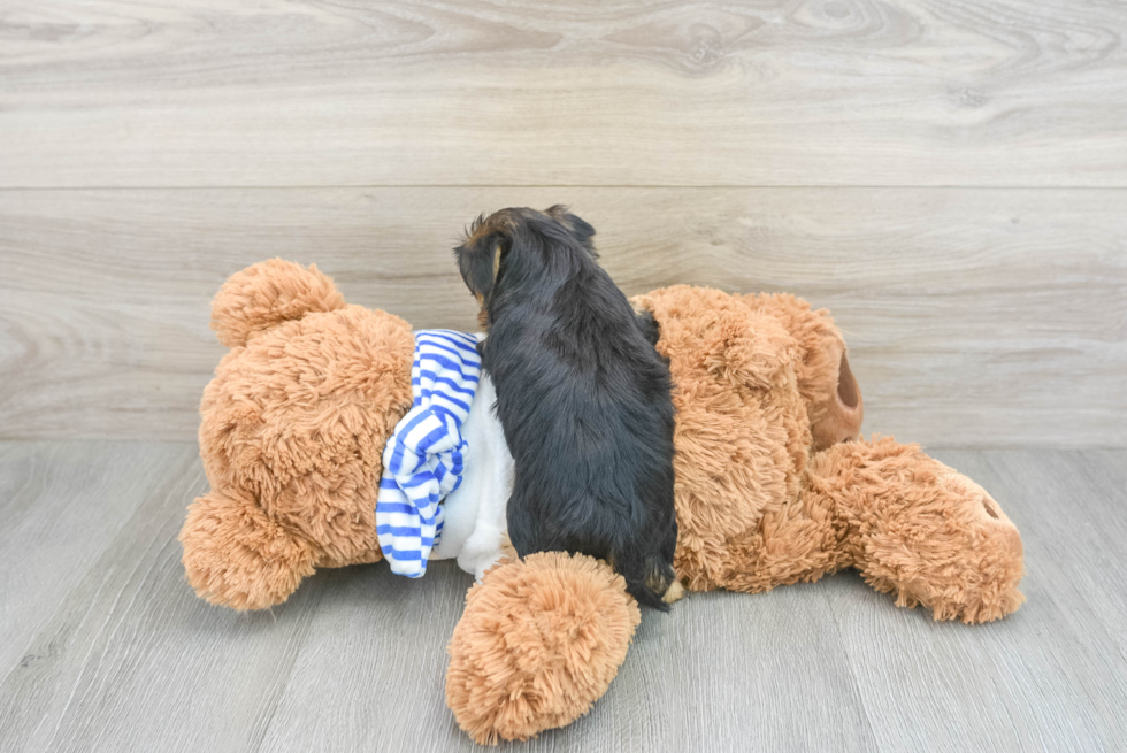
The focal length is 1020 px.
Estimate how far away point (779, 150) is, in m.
0.740
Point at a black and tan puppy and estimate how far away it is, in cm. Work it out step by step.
Pixel: (575, 397)
Endpoints: (516, 210), (641, 600)
Size in pixels = sqrt((641 - 516)**2 + (600 - 210)**2) = 410 px
Actual size ~ 23.7 cm
Depth = focal length * actual size / size in pixels = 1020 * 23.7 / 410 = 59.0 cm
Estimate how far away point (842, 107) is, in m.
0.729
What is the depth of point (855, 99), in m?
0.726
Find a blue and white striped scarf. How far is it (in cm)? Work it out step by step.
Pixel: (427, 450)
Endpoints: (399, 574), (454, 332)
Size in pixels = sqrt((454 - 399)**2 + (574 - 332)**2) = 248 px
Actual size ~ 15.2 cm
Depth = focal length * actual size / size in pixels = 1020 * 15.2 / 248 = 62.5 cm
